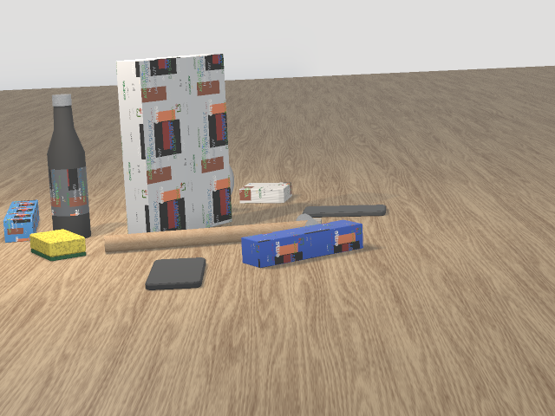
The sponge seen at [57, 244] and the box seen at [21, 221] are 18 cm apart.
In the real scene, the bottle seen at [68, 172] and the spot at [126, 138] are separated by 12 cm, point to point.
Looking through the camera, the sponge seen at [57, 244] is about 161 cm away.
